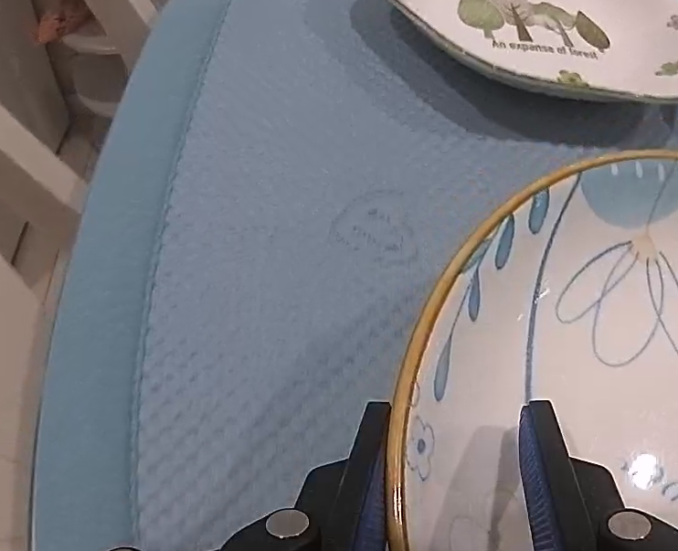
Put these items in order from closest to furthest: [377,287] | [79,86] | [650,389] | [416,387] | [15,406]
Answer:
[416,387], [650,389], [377,287], [15,406], [79,86]

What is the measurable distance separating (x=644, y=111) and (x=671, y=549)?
25.3 cm

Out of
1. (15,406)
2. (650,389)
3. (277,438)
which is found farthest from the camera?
(15,406)

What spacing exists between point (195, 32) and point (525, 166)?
0.177 m

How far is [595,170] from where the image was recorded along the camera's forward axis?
0.470ft

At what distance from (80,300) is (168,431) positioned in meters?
0.058

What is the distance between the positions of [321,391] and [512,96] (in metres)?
0.168

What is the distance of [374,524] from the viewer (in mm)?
91

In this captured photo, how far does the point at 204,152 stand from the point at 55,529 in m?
0.151

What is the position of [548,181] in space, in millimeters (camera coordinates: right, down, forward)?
(55, -25, 139)

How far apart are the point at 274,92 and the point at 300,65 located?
0.022m

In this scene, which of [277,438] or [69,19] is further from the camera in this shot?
[69,19]

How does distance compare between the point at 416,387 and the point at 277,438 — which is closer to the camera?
the point at 416,387

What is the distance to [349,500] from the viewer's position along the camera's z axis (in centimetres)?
8.9

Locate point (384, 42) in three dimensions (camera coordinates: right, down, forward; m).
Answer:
(0.019, -0.116, 0.262)

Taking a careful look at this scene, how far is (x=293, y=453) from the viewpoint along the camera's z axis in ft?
0.530

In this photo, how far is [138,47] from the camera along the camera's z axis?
39.0 centimetres

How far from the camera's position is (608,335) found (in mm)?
144

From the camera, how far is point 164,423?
0.164 metres

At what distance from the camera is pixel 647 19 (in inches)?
10.69

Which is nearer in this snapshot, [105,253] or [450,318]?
[450,318]

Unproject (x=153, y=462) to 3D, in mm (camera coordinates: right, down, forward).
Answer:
(-59, 56, 158)

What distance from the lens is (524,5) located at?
0.930 ft
